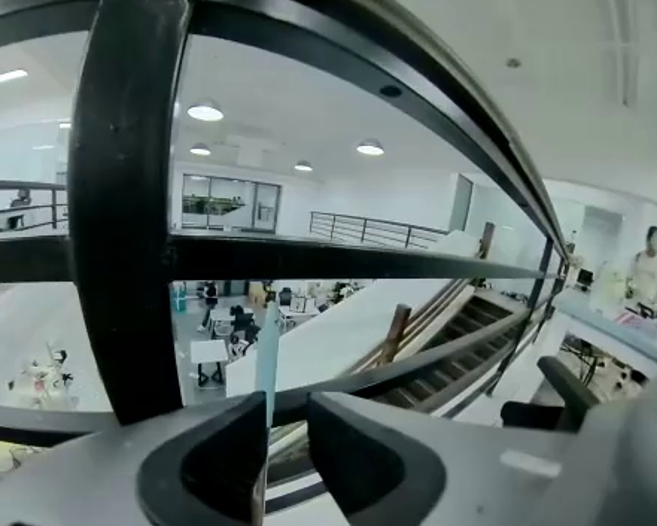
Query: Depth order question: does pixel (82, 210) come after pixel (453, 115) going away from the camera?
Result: Nope
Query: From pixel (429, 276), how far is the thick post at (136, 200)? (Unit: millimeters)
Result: Measured in 3D, the distance from pixel (429, 276) to the thick post at (136, 200) is 302 mm.
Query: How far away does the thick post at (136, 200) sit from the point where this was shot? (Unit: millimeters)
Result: In camera coordinates, the thick post at (136, 200) has a depth of 92 mm.
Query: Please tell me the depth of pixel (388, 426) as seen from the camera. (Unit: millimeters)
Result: The distance between the lens and pixel (388, 426) is 69 mm.
